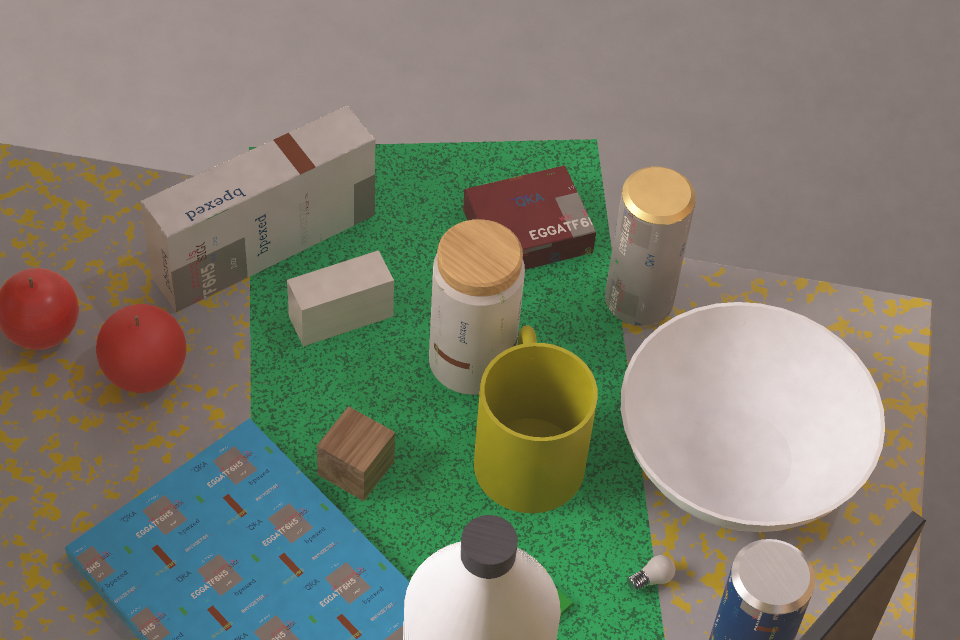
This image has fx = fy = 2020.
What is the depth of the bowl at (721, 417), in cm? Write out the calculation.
Physical size ~ 18.4 cm
Endpoints: (622, 417), (883, 417)
Size in the image = 883 - 622 = 261 px
Distance = focal length * physical size / size in the image = 2020 * 18.4 / 261 = 142.4 cm
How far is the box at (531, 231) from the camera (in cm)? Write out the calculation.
Physical size ~ 7.4 cm
Endpoints: (518, 176), (540, 265)
Size in the image = sqrt((540 - 518)**2 + (265 - 176)**2) = 92 px
Distance = focal length * physical size / size in the image = 2020 * 7.4 / 92 = 162.5 cm
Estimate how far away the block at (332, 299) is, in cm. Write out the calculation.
Physical size ~ 8.2 cm
Endpoints: (289, 314), (393, 280)
Size in the image = sqrt((393 - 289)**2 + (314 - 280)**2) = 109 px
Distance = focal length * physical size / size in the image = 2020 * 8.2 / 109 = 152.0 cm
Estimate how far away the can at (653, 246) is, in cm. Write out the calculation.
Physical size ~ 5.2 cm
Endpoints: (614, 239), (684, 253)
Size in the image = sqrt((684 - 614)**2 + (253 - 239)**2) = 71 px
Distance = focal length * physical size / size in the image = 2020 * 5.2 / 71 = 147.9 cm
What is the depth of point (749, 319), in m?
1.48
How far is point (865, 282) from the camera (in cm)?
250.2
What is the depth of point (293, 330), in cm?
151.9
